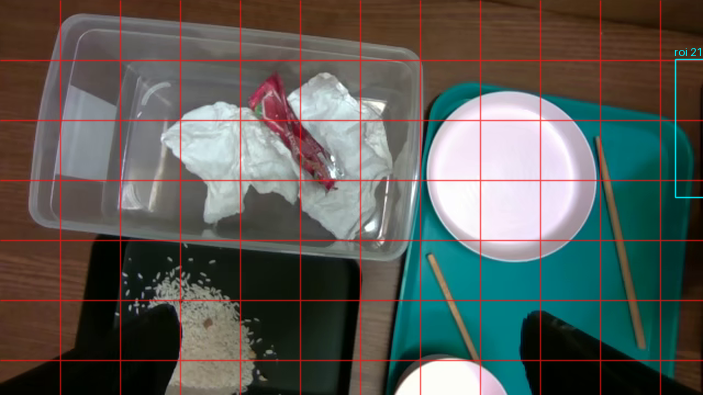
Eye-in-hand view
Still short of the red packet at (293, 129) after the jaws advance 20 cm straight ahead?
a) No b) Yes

b

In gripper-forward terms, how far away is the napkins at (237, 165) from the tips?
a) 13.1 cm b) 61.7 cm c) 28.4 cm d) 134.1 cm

c

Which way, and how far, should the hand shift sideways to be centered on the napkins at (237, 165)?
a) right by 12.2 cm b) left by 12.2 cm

b

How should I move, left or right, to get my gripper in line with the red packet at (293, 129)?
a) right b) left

b

